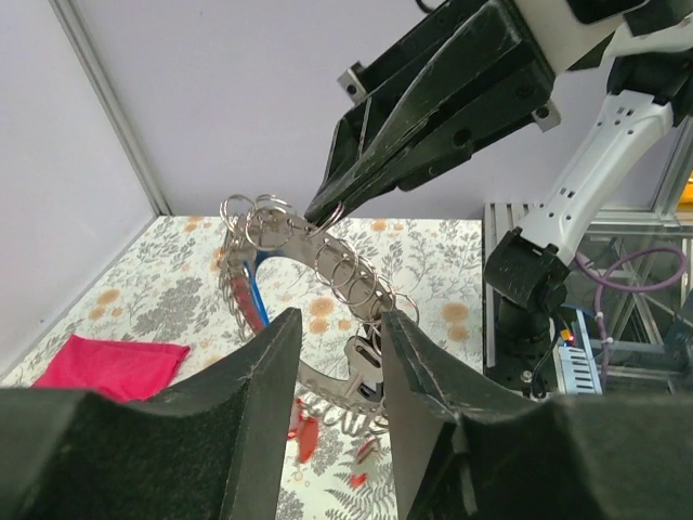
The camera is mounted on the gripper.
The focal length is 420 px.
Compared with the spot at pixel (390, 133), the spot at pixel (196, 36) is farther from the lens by 0.539 m.
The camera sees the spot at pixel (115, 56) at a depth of 0.788 m.
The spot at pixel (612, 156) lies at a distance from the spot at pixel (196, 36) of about 0.681 m.
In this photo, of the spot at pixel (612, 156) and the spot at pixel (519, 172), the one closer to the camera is the spot at pixel (612, 156).
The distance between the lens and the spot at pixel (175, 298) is 0.731 m.
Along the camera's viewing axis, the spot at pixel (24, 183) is 0.688 m out.
